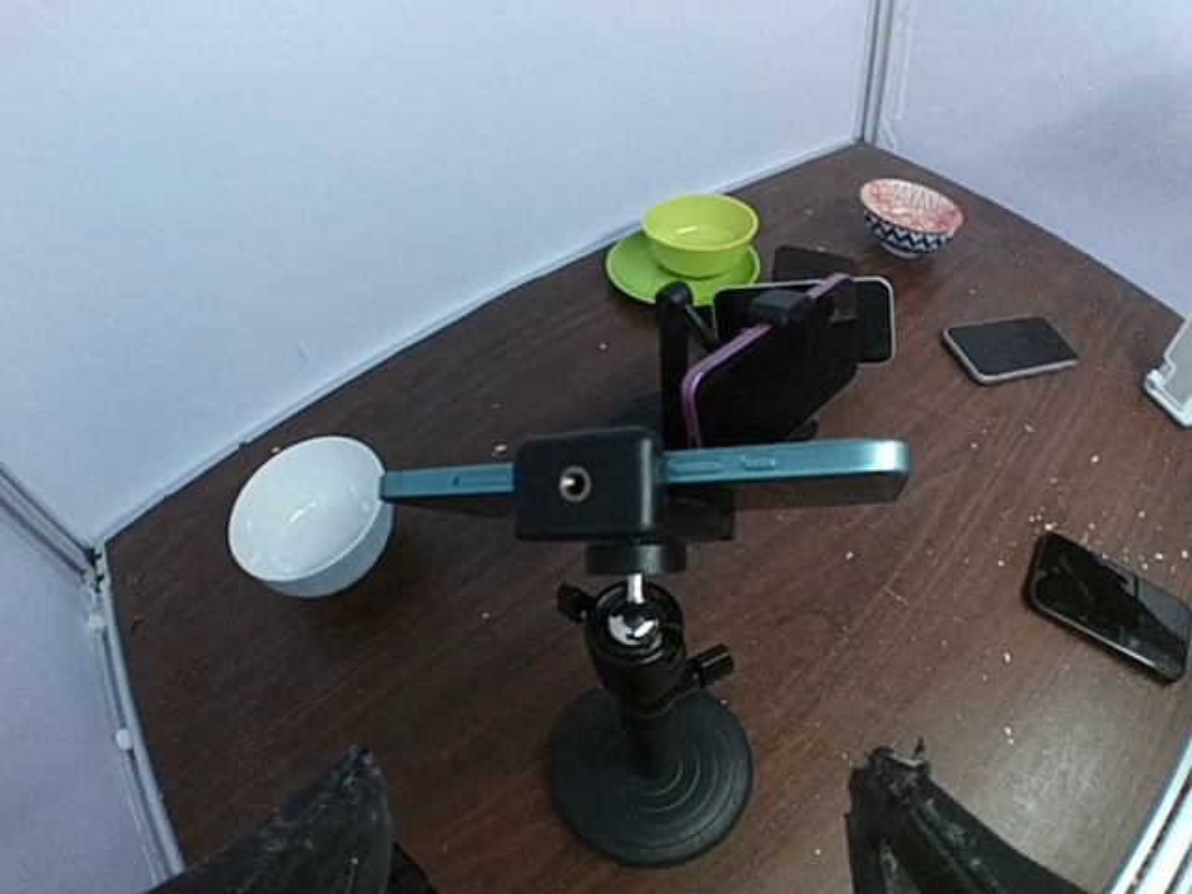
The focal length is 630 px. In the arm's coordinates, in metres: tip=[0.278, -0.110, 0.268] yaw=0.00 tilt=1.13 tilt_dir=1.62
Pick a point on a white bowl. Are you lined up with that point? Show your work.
White bowl: at (311, 522)
Going straight down, the gripper lands at: (663, 871)
Error right in the image ≈ -0.247 m
Error up in the image ≈ 0.217 m
Image right, in the arm's axes = (cos(yaw), sin(yaw)) = (cos(0.00), sin(0.00)) = (1.000, 0.000)
Image up, in the arm's axes = (-sin(yaw), cos(yaw)) = (0.000, 1.000)
Move = error right * image right + error up * image up = -0.247 * (1.000, 0.000) + 0.217 * (0.000, 1.000) = (-0.247, 0.217) m
New position = tip + move = (0.278, -0.110) + (-0.247, 0.217) = (0.031, 0.107) m
Distance to move = sqrt((-0.247)^2 + 0.217^2) = 0.329 m
Lined up (within 0.02 m)? 0.329 >= 0.02, so no
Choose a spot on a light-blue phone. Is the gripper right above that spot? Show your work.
Light-blue phone: at (812, 474)
Going straight down, the gripper lands at: (663, 871)
Error right in the image ≈ 0.042 m
Error up in the image ≈ 0.066 m
Image right, in the arm's axes = (cos(yaw), sin(yaw)) = (cos(0.00), sin(0.00)) = (1.000, 0.000)
Image up, in the arm's axes = (-sin(yaw), cos(yaw)) = (0.000, 1.000)
Move = error right * image right + error up * image up = 0.042 * (1.000, 0.000) + 0.066 * (0.000, 1.000) = (0.042, 0.066) m
New position = tip + move = (0.278, -0.110) + (0.042, 0.066) = (0.320, -0.044) m
Distance to move = sqrt(0.042^2 + 0.066^2) = 0.078 m
Lined up (within 0.02 m)? 0.078 >= 0.02, so no
